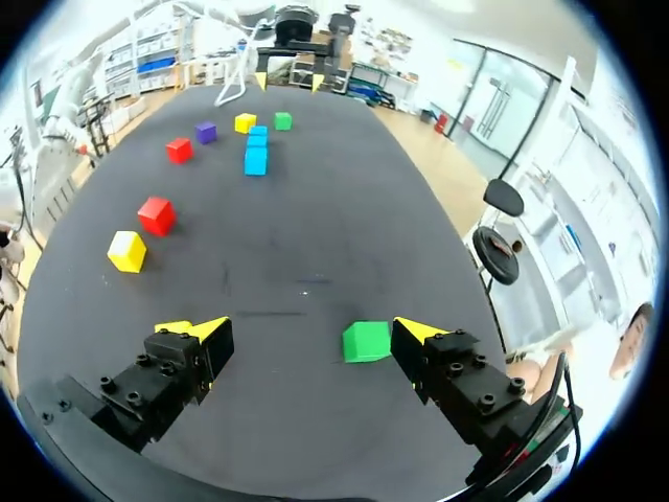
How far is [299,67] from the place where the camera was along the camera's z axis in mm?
2868

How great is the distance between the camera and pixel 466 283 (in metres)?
0.258

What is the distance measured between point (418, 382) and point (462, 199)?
2.523m

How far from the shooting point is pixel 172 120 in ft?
1.243

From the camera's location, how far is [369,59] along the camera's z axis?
308.0cm

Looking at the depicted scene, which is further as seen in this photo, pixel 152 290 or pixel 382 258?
pixel 382 258

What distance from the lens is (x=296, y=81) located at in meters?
2.989

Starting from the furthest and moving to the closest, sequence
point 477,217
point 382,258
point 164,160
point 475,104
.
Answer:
point 475,104 > point 477,217 > point 164,160 > point 382,258

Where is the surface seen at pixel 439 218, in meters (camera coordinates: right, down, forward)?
(0.206, -0.042, 0.337)

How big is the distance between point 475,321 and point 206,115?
64.7 centimetres

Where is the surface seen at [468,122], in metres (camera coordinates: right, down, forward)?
(3.061, -2.452, 3.253)

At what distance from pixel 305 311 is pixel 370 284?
0.249 ft

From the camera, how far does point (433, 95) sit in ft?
11.827

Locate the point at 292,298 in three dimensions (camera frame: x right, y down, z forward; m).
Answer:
(-0.025, 0.052, 0.198)

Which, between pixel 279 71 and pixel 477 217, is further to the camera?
pixel 279 71

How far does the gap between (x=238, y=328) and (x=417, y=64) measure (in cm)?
523.2

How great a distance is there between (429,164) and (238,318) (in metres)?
2.726

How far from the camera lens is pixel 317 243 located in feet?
0.804

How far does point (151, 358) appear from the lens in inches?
2.09

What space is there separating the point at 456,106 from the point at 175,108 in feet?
16.282

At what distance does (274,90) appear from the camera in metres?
0.600

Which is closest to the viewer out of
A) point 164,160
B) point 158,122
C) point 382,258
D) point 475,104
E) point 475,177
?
point 382,258

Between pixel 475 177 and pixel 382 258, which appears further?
pixel 475 177
